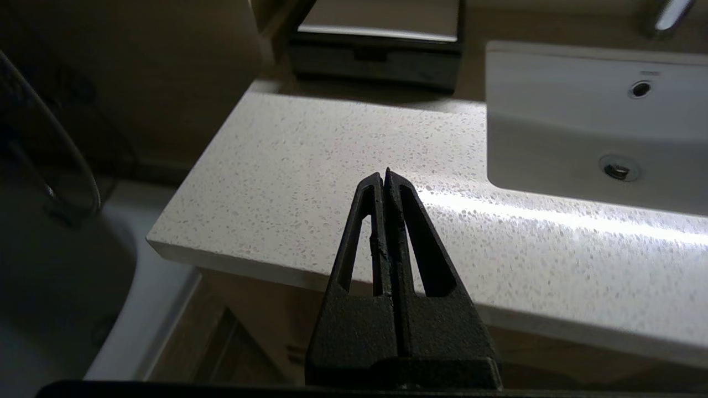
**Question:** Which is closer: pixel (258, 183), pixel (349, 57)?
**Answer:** Pixel (258, 183) is the nearer one.

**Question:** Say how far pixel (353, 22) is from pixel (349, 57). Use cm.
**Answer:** approx 4.7 cm

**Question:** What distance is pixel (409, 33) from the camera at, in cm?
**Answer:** I'd say 43.4 cm.

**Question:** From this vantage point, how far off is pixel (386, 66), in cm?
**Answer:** It's roughly 45.2 cm from the lens.

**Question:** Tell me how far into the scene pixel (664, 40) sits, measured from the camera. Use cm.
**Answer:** Somewhere near 53.2 cm.

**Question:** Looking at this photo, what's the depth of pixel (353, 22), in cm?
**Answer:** 45.6 cm from the camera.

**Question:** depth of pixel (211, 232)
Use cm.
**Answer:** It's 34.8 cm away.

